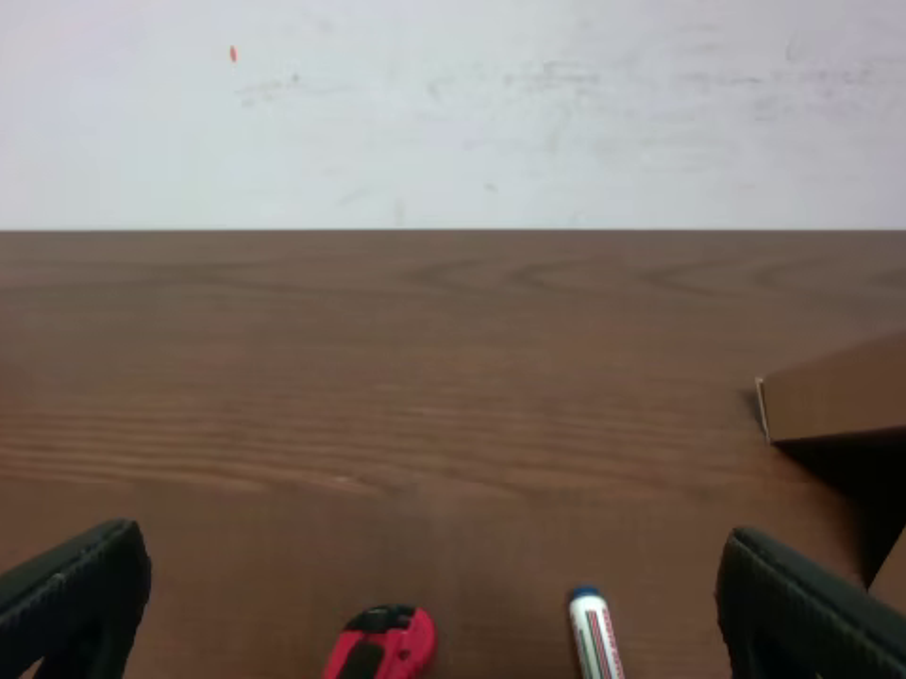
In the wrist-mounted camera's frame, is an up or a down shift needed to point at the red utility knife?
Down
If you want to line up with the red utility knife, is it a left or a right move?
Left
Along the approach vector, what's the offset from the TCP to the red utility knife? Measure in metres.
About 0.095 m
